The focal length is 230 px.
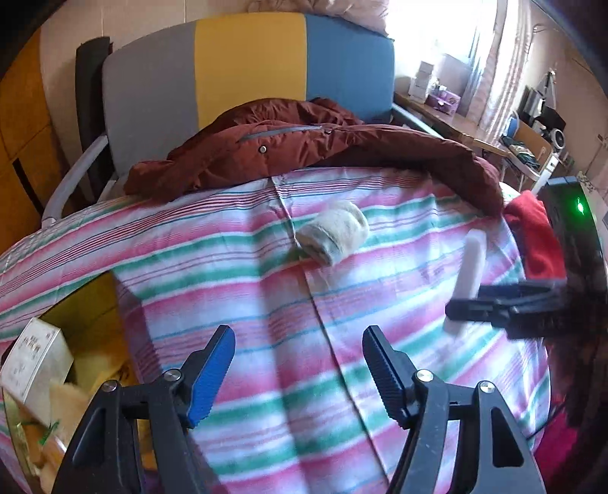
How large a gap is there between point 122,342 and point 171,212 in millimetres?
179

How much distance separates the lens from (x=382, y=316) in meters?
0.218

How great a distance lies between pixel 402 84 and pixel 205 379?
1.465 m

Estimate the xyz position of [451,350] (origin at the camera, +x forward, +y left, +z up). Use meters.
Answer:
(0.200, -0.164, -0.092)

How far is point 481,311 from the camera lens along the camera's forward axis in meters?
0.132

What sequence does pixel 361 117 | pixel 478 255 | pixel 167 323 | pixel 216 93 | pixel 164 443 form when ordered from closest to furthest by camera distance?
pixel 164 443 < pixel 478 255 < pixel 167 323 < pixel 216 93 < pixel 361 117

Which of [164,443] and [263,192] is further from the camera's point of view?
[263,192]

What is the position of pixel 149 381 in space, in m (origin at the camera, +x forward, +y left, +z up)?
(0.127, 0.106, -0.083)

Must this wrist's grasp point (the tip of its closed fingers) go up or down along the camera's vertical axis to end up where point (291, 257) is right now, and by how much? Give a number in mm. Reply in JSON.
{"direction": "up", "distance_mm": 43}

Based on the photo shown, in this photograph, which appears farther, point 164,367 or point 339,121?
point 339,121

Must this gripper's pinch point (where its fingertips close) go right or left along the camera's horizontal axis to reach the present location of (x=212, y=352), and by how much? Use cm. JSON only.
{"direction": "left", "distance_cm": 3.7}

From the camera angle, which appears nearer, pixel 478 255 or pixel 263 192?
pixel 478 255

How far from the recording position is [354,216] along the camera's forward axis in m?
0.237

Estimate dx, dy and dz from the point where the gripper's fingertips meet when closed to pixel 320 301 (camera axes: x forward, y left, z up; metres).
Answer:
(0.089, -0.020, 0.001)

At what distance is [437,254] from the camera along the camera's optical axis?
280 millimetres

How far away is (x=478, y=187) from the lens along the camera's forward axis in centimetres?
32.2

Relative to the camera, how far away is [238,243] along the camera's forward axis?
0.862 ft

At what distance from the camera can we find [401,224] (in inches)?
11.94

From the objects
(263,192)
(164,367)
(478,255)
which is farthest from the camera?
(263,192)

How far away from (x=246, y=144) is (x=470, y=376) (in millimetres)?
387

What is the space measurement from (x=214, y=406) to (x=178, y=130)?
0.846 m

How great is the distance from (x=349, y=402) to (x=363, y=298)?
0.103 metres

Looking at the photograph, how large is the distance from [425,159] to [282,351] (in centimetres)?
41.5

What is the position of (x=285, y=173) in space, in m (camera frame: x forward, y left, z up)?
(0.338, 0.020, 0.141)

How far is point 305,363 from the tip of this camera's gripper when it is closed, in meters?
0.074

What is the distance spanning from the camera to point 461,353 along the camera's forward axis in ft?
0.647

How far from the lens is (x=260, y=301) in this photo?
226 millimetres
